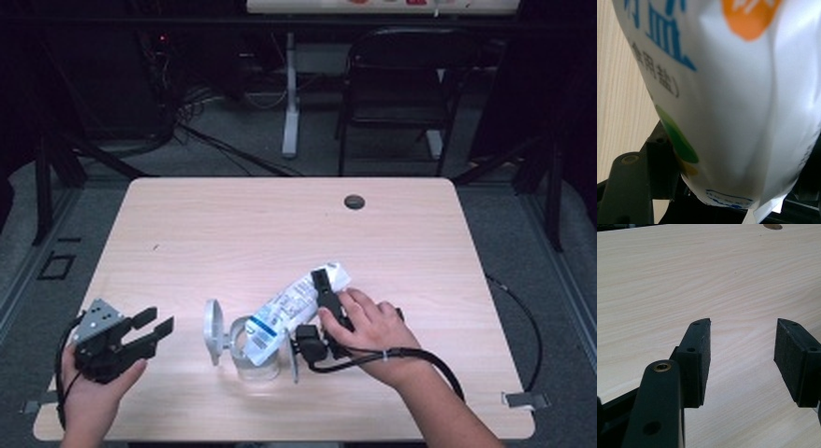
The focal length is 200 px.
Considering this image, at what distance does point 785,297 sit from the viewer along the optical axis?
0.311 metres

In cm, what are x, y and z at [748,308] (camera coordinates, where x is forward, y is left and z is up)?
(29.2, -5.8, 4.0)

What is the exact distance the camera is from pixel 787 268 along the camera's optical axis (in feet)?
1.208

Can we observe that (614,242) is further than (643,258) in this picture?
Yes

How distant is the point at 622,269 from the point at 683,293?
119 mm

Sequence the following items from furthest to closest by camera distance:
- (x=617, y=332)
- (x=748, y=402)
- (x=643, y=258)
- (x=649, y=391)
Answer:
1. (x=643, y=258)
2. (x=617, y=332)
3. (x=748, y=402)
4. (x=649, y=391)

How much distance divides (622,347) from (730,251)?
0.279m

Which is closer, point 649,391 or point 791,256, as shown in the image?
point 649,391

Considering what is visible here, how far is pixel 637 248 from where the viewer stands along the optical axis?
15.62 inches

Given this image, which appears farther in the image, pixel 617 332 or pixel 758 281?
pixel 758 281

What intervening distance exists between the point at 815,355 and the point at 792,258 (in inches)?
14.96

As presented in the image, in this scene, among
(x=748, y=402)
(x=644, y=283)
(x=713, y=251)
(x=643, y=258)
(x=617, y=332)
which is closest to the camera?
(x=748, y=402)

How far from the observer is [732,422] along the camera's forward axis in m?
0.189

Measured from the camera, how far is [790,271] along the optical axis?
362 millimetres

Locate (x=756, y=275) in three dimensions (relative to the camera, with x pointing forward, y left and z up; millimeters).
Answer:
(349, -83, 106)

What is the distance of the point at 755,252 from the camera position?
0.404 meters

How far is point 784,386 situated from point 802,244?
0.371 metres

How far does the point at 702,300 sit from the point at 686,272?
0.258 feet

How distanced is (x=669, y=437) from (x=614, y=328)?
0.798ft

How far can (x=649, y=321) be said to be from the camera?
272 mm

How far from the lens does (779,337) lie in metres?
0.111

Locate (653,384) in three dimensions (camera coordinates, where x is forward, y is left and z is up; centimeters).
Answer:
(6.7, 1.8, -1.5)

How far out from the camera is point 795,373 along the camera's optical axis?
84 mm
